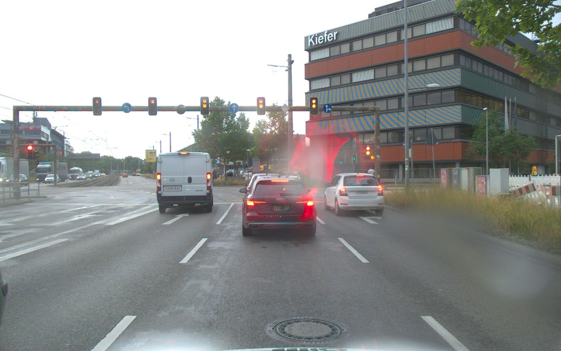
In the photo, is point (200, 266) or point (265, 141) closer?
point (200, 266)

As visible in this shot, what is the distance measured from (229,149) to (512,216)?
4921 centimetres

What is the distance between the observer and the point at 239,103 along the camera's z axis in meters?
29.0

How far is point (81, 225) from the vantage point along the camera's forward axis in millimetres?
13274

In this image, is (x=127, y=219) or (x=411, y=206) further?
(x=411, y=206)

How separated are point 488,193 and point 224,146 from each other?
143 feet

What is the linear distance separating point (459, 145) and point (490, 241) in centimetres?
4514

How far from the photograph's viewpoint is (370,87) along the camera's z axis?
6089 centimetres

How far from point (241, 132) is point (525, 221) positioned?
51469 millimetres

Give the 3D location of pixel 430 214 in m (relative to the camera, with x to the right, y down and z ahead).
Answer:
(4.63, 1.26, 15.03)

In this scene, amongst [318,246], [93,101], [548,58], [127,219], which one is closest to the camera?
[318,246]

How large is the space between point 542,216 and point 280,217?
18.8 feet

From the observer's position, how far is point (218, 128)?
59.4 m

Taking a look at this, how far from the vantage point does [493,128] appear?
161ft

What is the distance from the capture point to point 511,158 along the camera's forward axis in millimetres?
51329

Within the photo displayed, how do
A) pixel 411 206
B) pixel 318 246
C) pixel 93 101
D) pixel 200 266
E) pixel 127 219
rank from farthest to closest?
pixel 93 101 > pixel 411 206 > pixel 127 219 > pixel 318 246 > pixel 200 266

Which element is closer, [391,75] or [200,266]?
[200,266]

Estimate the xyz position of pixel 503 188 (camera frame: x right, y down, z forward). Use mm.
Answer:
(7874, 541, 16991)

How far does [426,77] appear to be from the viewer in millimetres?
55587

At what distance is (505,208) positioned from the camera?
39.3 feet

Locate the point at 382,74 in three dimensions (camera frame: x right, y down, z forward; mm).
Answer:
(12394, -11950, 60411)

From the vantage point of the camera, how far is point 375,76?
60872 mm

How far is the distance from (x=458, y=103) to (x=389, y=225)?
144 ft
